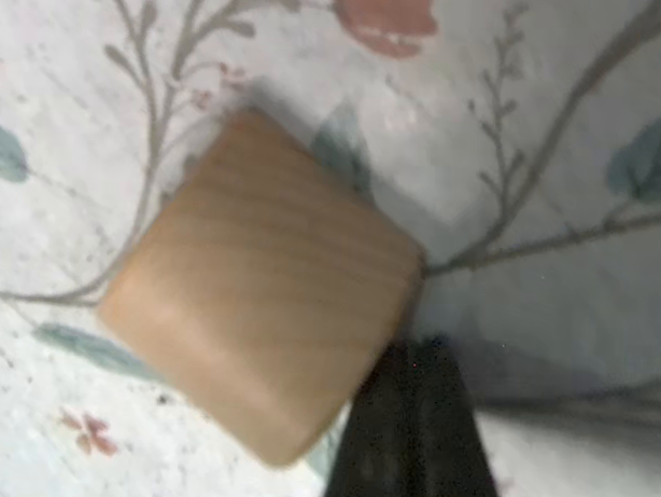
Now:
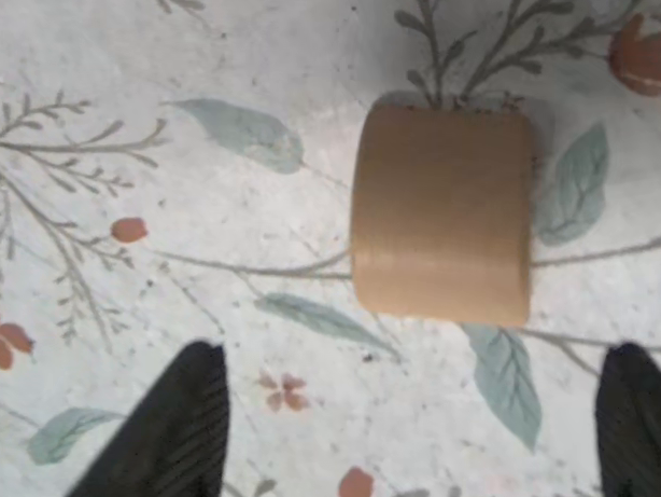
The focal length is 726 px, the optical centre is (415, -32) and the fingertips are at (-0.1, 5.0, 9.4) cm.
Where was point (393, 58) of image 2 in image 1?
[84, 31]
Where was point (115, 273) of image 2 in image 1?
out of view
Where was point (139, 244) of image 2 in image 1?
out of view
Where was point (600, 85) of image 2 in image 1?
[333, 48]
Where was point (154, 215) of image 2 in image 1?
out of view
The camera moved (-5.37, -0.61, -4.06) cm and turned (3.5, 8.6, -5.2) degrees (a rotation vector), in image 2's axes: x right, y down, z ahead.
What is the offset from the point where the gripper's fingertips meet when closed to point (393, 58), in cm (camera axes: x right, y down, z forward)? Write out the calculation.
Same point in image 1: (84, 31)
Lens distortion: small
With the camera's turn undone = (84, 31) rotated by (-3.5, -8.6, 5.2) degrees = (-68, 45)
Shift in x = -68 - 393 = -461 px
Pixels from centre = -68 - 415 = -483 px
Depth = (focal length × move right - pixels from centre × move ahead) / shift = (726 × (-5.37) - (-483) × (-4.06)) / (-461) = (-3898.62 - 1960.98) / (-461) = -5859.6 / (-461) = 12.7 cm
Right of the camera = (x - centre x) × depth / focal length = (393 - 415) × 12.7 / 726 = -0.4 cm
Down from the camera = (y - centre y) × depth / focal length = (58 - (-32)) × 12.7 / 726 = 1.6 cm
Offset = (right, down, depth) - fingertips = (-0.4, 1.6, 12.7) - (-0.1, 5.0, 9.4) = (-0.3, -3.4, 3.3) cm
Would closing now pinch that exact spot? no
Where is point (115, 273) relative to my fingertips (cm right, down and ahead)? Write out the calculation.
Same point in image 1: out of view, so can't triangulate
Depth by eye ≈ 15.2 cm
Right of the camera ≈ -6.3 cm
Down from the camera ≈ 6.0 cm
Offset = (right, down, depth) - fingertips = (-6.3, 6.0, 15.2) - (-0.1, 5.0, 9.4) = (-6.2, 1.0, 5.8) cm
Would closing now pinch that exact spot? no
